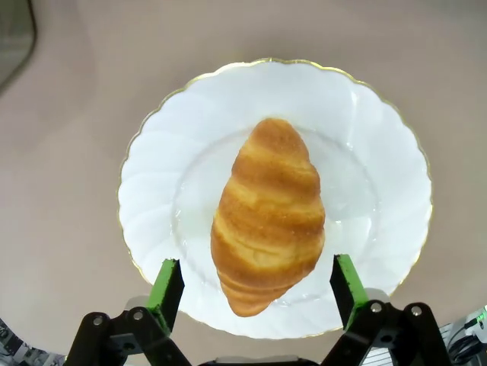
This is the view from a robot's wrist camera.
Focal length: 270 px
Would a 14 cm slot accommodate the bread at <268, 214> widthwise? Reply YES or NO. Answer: YES.
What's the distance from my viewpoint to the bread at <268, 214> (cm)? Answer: 13.8 cm.
